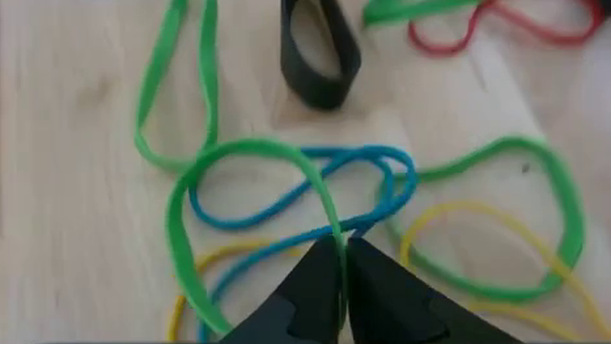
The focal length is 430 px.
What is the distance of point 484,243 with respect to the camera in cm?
12.8

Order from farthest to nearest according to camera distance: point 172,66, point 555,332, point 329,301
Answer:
point 172,66, point 555,332, point 329,301

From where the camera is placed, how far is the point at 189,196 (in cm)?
13.1

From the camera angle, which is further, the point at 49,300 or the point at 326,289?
the point at 49,300

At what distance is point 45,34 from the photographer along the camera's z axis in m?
0.156

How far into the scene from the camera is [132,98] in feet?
0.478

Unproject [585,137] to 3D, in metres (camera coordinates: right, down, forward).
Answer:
(0.095, -0.012, 0.144)

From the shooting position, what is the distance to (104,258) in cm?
12.3

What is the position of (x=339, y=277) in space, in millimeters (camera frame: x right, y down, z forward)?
(7, 21, 83)

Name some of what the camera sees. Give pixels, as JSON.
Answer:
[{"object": "thin blue rubber band", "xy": [274, 209]}, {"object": "thin yellow rubber band", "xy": [478, 215]}]

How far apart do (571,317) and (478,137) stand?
61 mm

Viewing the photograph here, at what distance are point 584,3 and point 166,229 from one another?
0.180 meters

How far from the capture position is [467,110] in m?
0.147

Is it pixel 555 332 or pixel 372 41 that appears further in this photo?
pixel 372 41

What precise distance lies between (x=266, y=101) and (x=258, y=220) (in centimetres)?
4.3

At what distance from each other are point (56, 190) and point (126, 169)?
2.2 cm

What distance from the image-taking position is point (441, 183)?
0.135m

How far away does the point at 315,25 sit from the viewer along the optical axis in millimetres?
160
